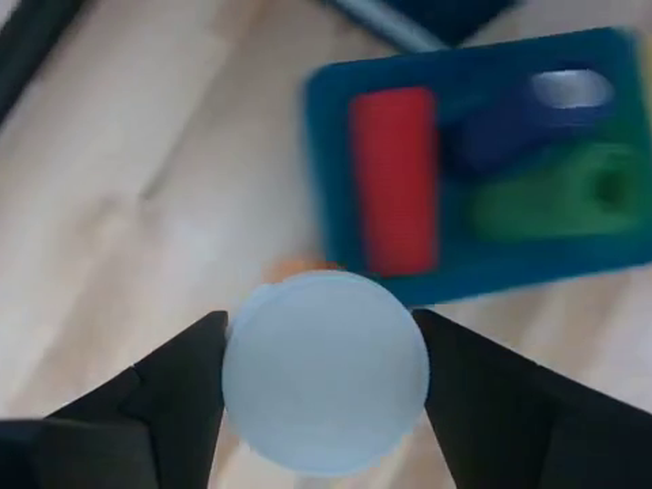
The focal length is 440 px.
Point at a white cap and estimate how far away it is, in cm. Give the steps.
Location: (322, 370)
Opposite edges: (223, 373), (428, 373)
Span in pixels = 428 - 223 = 205 px
Real span: about 4.3 cm
Depth = focal length * real span / span in pixels = 440 * 4.3 / 205 = 9.2 cm
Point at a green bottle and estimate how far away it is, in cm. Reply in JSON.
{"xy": [567, 204], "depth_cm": 19.1}
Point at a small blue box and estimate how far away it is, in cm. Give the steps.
Location: (512, 129)
Opposite edges: (453, 156), (607, 80)
Span in pixels = sqrt((607 - 453)^2 + (156 - 80)^2) = 172 px
Real span: about 8.8 cm
Depth = focal length * real span / span in pixels = 440 * 8.8 / 172 = 22.5 cm
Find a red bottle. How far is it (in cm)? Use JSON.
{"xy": [394, 177], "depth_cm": 24.5}
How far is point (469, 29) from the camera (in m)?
0.23
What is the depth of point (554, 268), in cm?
23.7
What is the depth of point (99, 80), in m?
0.27
